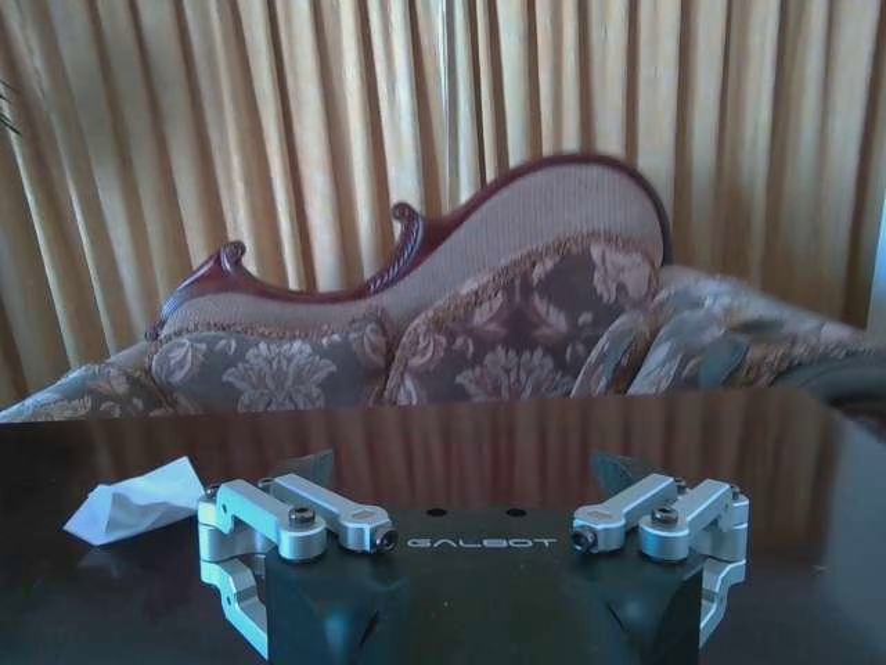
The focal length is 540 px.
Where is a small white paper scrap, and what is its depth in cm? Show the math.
Location: (133, 496)
Opposite edges: (125, 481), (142, 532)
Span in the image = sqrt((142 - 125)**2 + (532 - 481)**2) = 54 px
Real span ~ 3.9 cm
Distance = focal length * real span / span in the image = 540 * 3.9 / 54 = 39.0 cm
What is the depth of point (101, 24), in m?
2.071
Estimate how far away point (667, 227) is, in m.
1.659
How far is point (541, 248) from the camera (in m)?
1.446
